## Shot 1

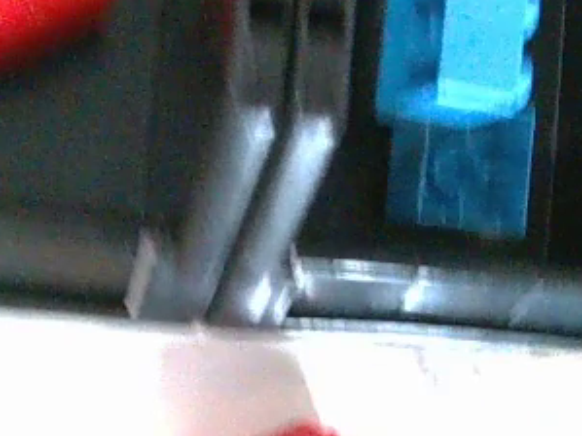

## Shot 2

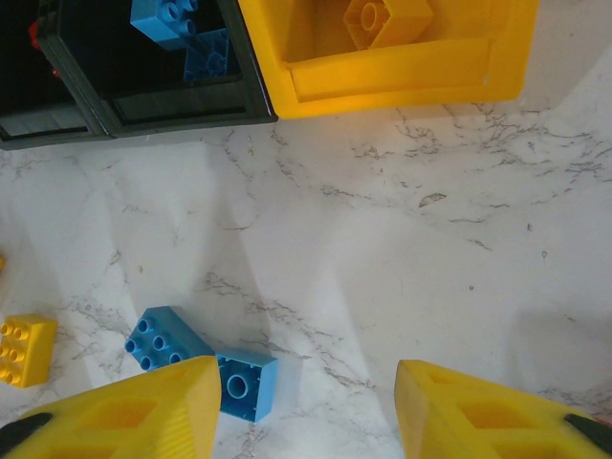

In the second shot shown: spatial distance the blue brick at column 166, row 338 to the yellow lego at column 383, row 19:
21.9cm
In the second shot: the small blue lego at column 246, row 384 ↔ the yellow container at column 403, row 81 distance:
17.6cm
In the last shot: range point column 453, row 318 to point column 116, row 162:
26.0cm
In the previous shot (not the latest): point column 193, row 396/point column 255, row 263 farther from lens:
point column 193, row 396
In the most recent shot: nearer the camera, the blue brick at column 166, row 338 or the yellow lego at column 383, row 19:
the yellow lego
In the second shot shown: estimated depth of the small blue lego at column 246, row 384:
20.5cm
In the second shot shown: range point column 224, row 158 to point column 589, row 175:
20.6cm
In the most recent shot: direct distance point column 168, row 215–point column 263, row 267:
8.3cm
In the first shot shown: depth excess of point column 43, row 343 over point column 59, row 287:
3.1cm
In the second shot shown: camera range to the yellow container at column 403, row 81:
17.9cm
